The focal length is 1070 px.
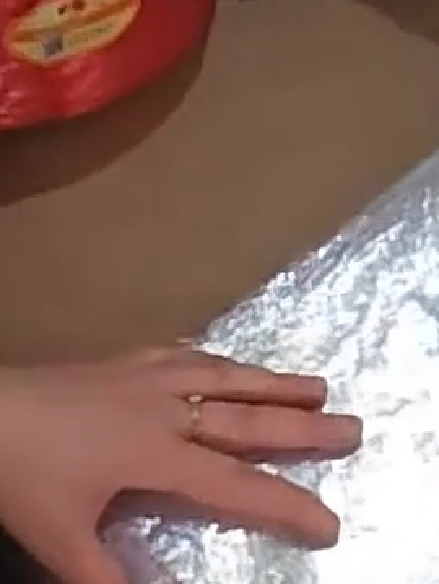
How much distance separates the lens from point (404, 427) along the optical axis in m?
0.487

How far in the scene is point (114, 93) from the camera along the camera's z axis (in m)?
0.583

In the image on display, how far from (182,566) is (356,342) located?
0.138 m

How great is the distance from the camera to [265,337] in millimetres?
514

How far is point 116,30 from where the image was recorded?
1.806 feet

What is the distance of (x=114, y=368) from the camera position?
1.581 ft

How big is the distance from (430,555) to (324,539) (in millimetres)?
44

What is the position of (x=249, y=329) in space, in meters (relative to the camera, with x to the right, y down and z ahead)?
(0.014, 0.018, 0.518)

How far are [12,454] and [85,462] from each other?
31 mm

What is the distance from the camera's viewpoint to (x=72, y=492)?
441 millimetres

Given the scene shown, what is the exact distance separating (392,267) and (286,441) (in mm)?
114

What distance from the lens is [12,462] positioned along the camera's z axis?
0.435 metres

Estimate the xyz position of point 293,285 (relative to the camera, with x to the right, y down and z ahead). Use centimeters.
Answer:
(3.6, -0.3, 53.0)

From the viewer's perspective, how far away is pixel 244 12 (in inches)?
26.20

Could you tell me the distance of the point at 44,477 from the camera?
43.8 centimetres

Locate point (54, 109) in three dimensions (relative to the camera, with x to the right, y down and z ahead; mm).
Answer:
(-90, -100, 580)

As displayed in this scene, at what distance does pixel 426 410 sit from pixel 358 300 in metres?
0.067

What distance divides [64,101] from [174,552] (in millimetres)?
255
